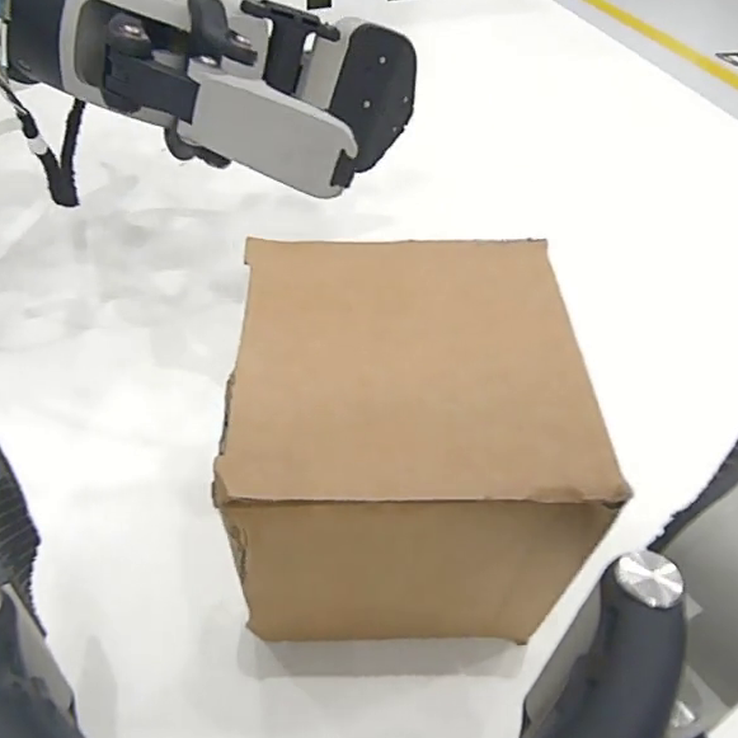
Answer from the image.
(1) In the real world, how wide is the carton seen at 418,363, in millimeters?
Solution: Roughly 80 millimeters.
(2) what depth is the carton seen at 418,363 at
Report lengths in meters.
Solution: About 0.14 meters from the camera.
